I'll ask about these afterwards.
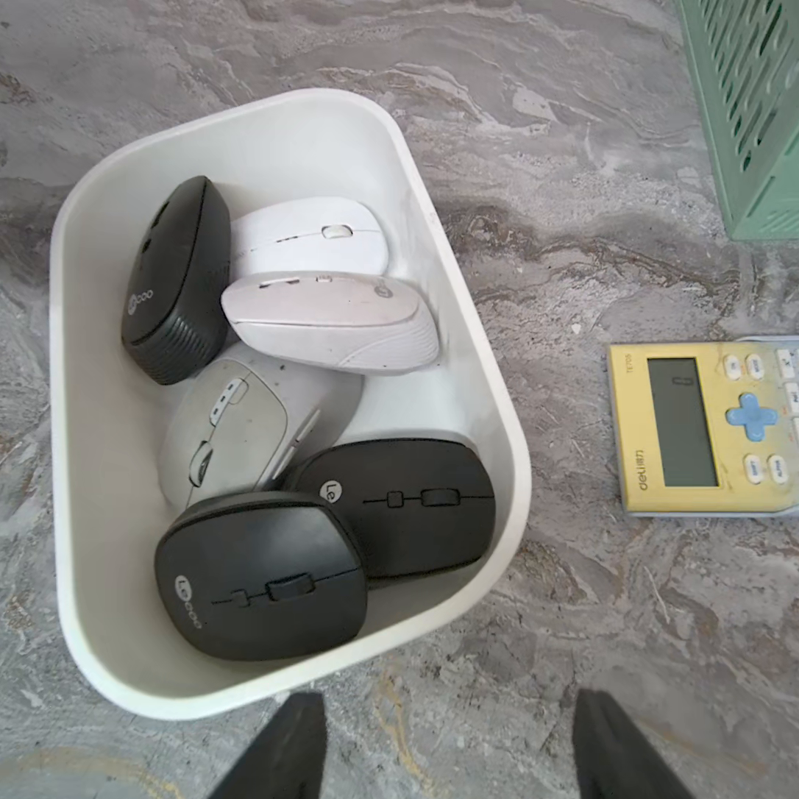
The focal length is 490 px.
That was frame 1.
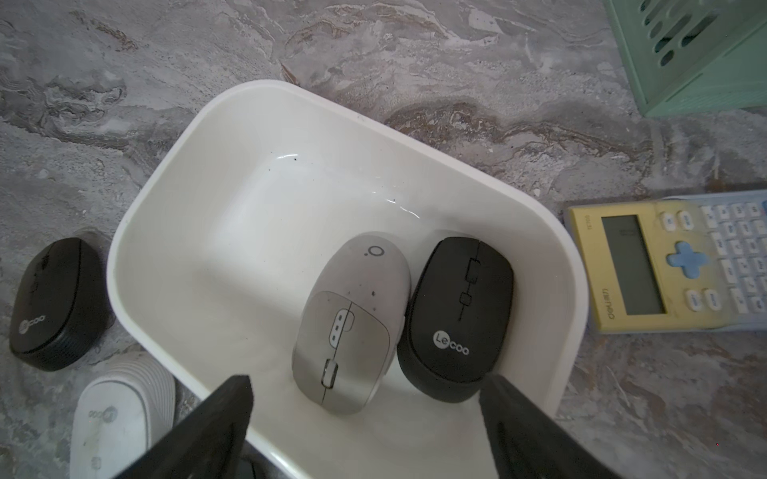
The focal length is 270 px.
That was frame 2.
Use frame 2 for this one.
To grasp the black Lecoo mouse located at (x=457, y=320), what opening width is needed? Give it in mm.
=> Width-wise, the black Lecoo mouse located at (x=457, y=320) comes in at 60mm.
